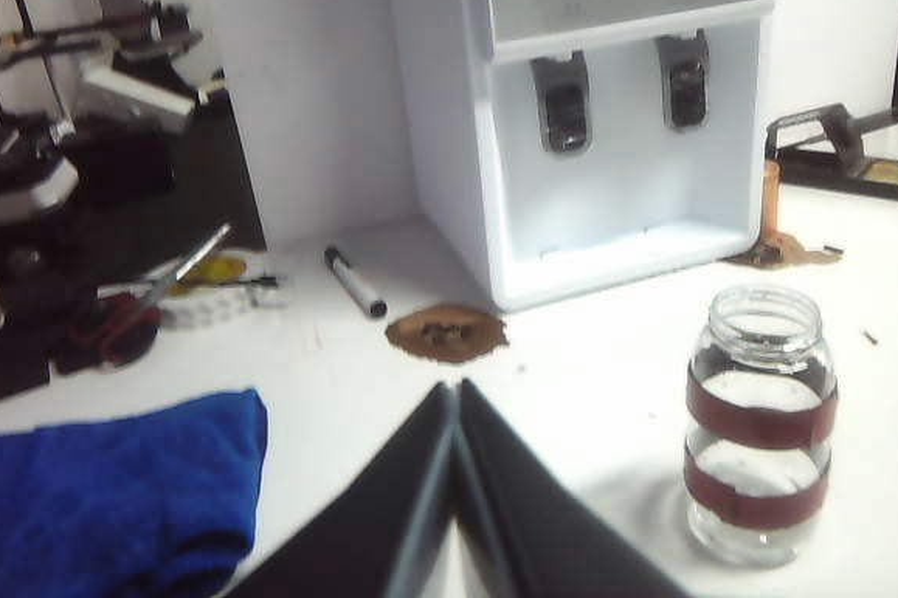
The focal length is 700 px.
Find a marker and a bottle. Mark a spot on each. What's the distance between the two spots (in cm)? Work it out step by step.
Marker: pixel (363, 295), depth: about 63.8 cm
Bottle: pixel (763, 381), depth: about 30.7 cm
Difference in the image plane: about 21.5 cm
Depth difference = 63.8 - 30.7 = 33.1 cm
Straight-line distance = sqrt(difference in the image plane^2 + depth difference^2) = sqrt(21.5^2 + 33.1^2) = 39.5 cm
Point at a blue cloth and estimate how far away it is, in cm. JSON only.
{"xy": [135, 505], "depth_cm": 39.6}
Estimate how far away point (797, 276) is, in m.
0.594
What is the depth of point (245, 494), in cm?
39.5
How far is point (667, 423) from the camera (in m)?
0.449
